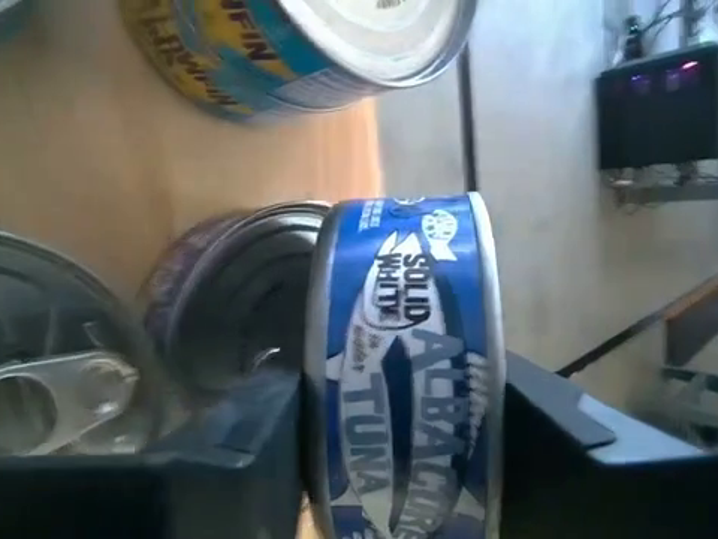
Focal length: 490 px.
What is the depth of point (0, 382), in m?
0.098
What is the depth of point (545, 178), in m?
2.082
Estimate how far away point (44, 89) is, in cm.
12.7
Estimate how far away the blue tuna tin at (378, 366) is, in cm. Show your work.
Physical size ≈ 3.3 cm
Endpoints: (305, 366), (506, 366)
Size in the image = 506 − 305 = 201 px
Distance = focal length × physical size / size in the image = 490 × 3.3 / 201 = 8.0 cm
